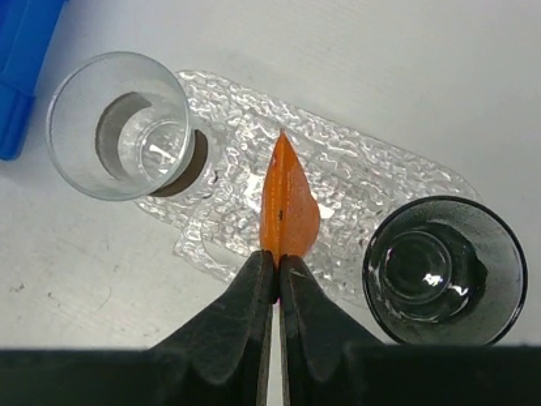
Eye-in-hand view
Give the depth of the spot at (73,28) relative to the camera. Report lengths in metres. 0.411
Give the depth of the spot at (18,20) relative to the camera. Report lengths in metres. 0.360
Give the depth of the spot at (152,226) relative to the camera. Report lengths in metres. 0.393
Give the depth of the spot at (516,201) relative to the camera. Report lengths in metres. 0.363
